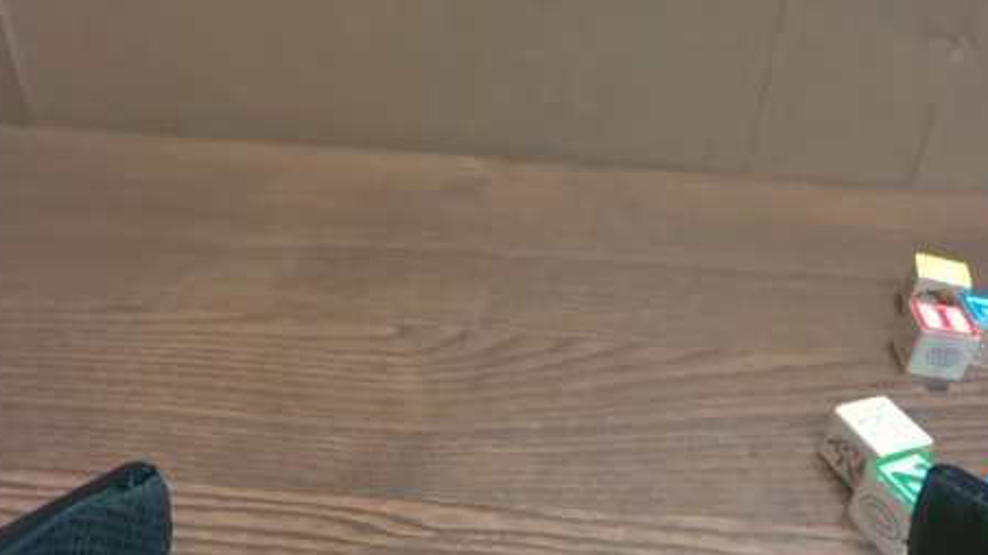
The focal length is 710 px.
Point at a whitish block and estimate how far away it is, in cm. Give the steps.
Position in the image: (873, 429)
Edges: (825, 457), (905, 417)
Size in the image = sqrt((905 - 825)^2 + (457 - 417)^2) = 89 px
True size: about 3.9 cm
Distance = focal length * true size / size in the image = 710 * 3.9 / 89 = 31.1 cm
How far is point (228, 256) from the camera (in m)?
0.46
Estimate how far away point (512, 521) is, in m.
0.29
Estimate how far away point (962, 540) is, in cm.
7.7
